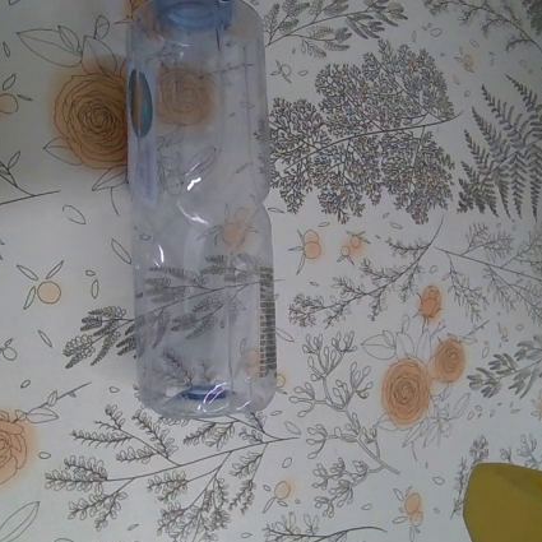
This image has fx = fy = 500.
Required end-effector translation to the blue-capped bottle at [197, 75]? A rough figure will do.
1 cm to the left, 7 cm up, 15 cm forward

